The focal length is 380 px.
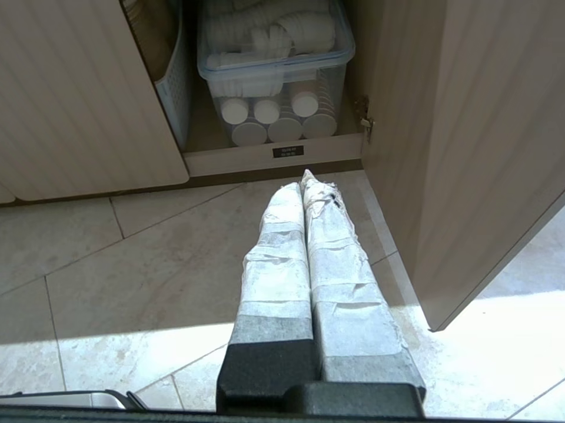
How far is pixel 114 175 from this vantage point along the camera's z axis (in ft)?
2.81

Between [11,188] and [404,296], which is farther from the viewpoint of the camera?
[11,188]

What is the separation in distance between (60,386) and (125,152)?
18.77 inches

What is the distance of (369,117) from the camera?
0.78 metres

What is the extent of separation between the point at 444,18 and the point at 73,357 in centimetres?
84.2

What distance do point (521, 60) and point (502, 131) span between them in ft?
0.23

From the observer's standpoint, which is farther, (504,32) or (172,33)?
(172,33)

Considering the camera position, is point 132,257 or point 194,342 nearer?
point 194,342

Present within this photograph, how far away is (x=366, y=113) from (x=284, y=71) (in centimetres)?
20.3

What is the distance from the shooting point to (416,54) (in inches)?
20.80

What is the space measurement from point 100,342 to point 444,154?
713 millimetres

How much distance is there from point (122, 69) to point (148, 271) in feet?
1.39

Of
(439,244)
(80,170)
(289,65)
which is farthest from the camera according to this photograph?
(80,170)

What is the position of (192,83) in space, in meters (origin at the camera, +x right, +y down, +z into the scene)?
(-0.230, -0.328, 0.958)

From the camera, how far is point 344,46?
741 millimetres

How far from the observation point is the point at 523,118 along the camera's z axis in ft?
1.17

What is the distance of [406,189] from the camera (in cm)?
66.1

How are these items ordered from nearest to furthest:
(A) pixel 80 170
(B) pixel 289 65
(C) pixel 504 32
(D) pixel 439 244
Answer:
(C) pixel 504 32 → (D) pixel 439 244 → (B) pixel 289 65 → (A) pixel 80 170

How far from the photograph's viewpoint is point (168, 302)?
780 mm

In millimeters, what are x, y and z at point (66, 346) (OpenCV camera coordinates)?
(-435, 273, 739)

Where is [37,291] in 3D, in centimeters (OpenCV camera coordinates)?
(-54.4, 17.8, 81.4)

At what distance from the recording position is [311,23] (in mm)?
809

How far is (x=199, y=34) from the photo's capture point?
79.7 centimetres
